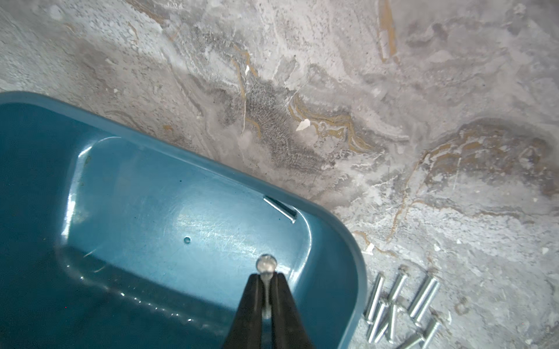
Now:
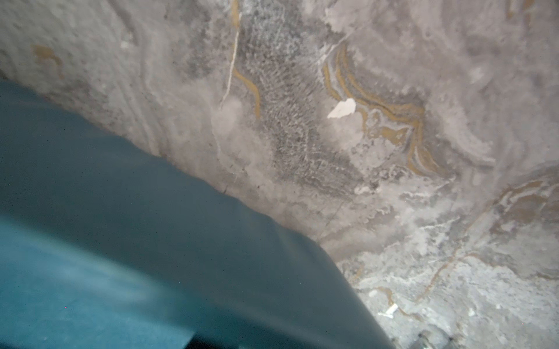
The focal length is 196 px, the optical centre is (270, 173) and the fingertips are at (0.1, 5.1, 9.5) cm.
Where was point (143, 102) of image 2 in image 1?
[206, 140]
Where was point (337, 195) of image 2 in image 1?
[311, 172]
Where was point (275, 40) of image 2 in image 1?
[262, 100]
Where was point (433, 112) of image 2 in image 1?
[356, 116]
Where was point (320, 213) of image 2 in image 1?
[303, 184]
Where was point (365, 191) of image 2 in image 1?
[328, 167]
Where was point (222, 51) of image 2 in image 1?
[239, 111]
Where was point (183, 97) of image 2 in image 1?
[224, 134]
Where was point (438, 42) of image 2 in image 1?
[347, 82]
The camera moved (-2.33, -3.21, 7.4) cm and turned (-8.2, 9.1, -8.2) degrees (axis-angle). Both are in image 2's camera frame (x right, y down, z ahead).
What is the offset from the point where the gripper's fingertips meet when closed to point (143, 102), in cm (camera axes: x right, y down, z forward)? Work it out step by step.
Match in image 1: (206, 140)
Lens distortion: small
Corrected for the turn = (206, 140) rotated by (8.2, -9.1, 8.2) degrees = (174, 95)
Disparity in x = 174 - 143 = 31 px
Pixels from centre = 174 - 270 = -96 px
Depth = (focal length · move right - pixels from centre · move ahead) / disparity = (196 · (-2.33) - (-96) · 7.4) / 31 = (-456.68 - (-710.4)) / 31 = 253.72 / 31 = 8.2 cm
Right of the camera ≈ -5.3 cm
Down from the camera ≈ -2.7 cm
From the fingertips = (right, down, depth) - fingertips = (-5.3, -2.7, 8.2) - (0.1, 5.1, 9.5) = (-5.4, -7.8, -1.3) cm
Between the fingers? no
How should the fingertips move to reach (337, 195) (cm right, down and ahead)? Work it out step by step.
Match in image 1: (311, 172)
Lens distortion: small
Corrected for the turn = (311, 172) rotated by (8.2, -9.1, 8.2) degrees = (281, 148)
Disparity in x = 281 - 337 = -56 px
Pixels from centre = 281 - 270 = 11 px
Depth = (focal length · move right - pixels from centre · move ahead) / disparity = (196 · (-2.33) - 11 · 7.4) / (-56) = (-456.68 - 81.4) / (-56) = -538.08 / (-56) = 9.6 cm
Right of the camera = (x - centre x) · depth / focal length = (337 - 270) · 9.6 / 196 = 3.3 cm
Down from the camera = (y - centre y) · depth / focal length = (195 - 173) · 9.6 / 196 = 1.1 cm
From the fingertips = (right, down, depth) - fingertips = (3.3, 1.1, 9.6) - (0.1, 5.1, 9.5) = (3.2, -4.0, 0.1) cm
Between the fingers? no
